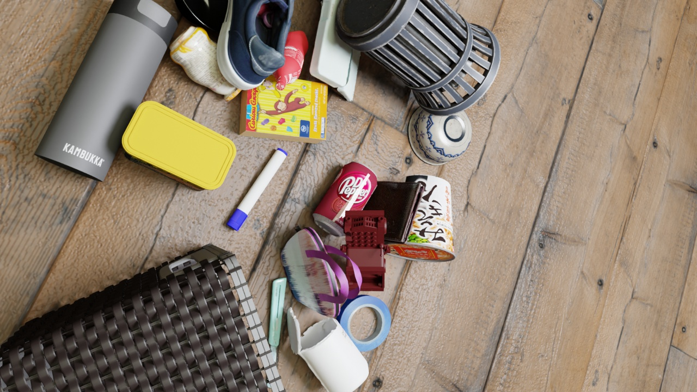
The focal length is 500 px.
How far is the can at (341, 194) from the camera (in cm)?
79.6
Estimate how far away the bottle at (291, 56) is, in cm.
74.4
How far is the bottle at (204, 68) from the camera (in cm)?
71.5
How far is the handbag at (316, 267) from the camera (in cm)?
71.8
